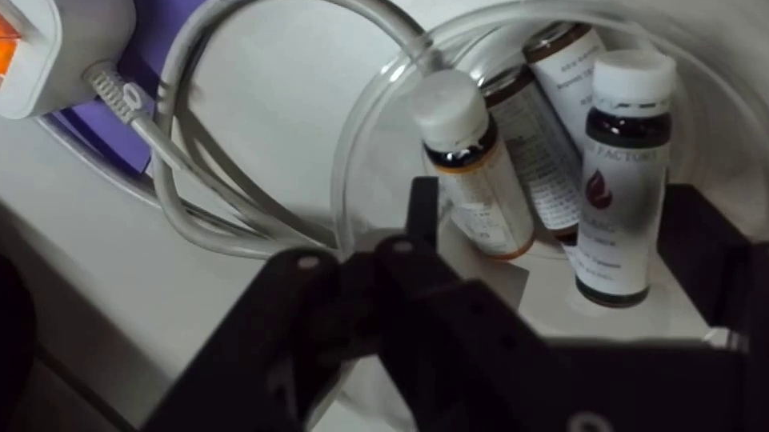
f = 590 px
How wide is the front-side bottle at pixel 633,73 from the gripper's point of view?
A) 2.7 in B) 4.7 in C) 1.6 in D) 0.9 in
D
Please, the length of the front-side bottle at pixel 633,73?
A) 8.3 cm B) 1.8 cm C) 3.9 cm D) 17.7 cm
A
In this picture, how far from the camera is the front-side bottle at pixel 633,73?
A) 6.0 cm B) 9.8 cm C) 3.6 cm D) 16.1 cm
D
